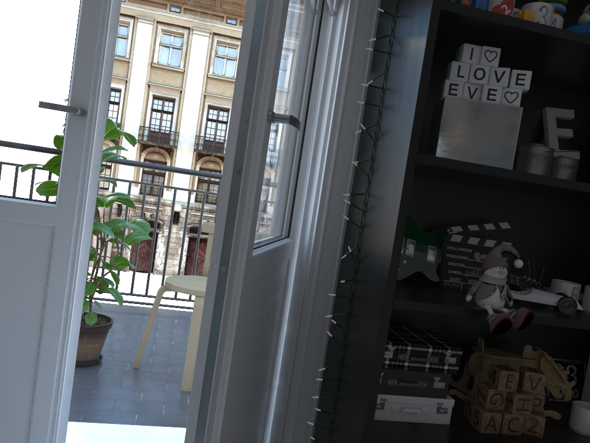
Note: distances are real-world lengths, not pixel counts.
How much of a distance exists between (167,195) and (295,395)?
22.4m

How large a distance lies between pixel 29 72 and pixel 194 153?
73.1 feet

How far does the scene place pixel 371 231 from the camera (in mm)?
1175

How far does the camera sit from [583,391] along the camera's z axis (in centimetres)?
147

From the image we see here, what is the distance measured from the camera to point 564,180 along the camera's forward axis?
1.10m

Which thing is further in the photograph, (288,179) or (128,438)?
(128,438)

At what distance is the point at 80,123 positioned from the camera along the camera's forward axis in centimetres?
139

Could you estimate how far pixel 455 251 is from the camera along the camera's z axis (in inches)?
52.9

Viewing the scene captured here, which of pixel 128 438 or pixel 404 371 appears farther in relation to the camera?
pixel 128 438

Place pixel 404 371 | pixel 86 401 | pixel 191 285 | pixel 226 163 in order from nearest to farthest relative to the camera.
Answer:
pixel 226 163
pixel 404 371
pixel 86 401
pixel 191 285

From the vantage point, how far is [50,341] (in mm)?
1421

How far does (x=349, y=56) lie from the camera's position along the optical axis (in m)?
1.35

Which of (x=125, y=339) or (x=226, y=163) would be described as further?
(x=125, y=339)

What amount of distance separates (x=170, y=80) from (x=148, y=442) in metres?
22.8

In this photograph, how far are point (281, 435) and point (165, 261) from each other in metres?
2.26

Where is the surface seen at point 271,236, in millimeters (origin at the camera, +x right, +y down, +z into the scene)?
(-56, 25, 1206)

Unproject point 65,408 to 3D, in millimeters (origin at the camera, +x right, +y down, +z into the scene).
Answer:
(-667, 531, 1489)

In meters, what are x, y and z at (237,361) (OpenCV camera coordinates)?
(-0.11, 0.27, 1.02)

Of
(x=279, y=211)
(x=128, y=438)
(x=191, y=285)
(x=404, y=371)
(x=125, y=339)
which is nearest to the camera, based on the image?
(x=404, y=371)

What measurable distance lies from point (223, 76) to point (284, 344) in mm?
22906

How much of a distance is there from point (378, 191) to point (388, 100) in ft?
0.70

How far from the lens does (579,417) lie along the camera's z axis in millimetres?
1281

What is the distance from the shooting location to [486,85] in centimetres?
111
